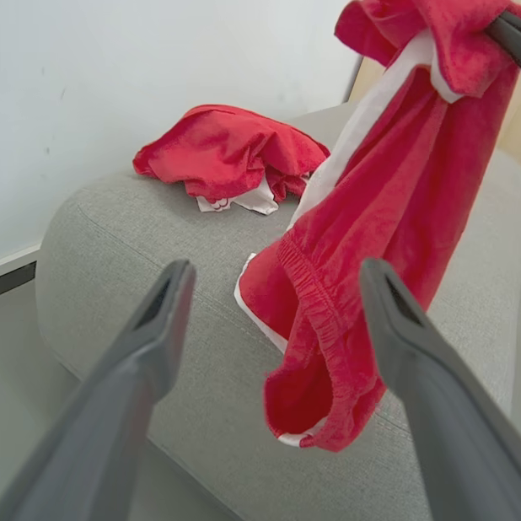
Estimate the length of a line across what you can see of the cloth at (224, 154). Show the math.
Physical span: about 15.9 cm
Edges: (173, 125), (289, 192)
Apparent span = sqrt((289 - 173)^2 + (192 - 125)^2) = 134 px
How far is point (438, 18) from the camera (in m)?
0.180
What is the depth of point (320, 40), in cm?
130.2
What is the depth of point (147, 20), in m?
0.723
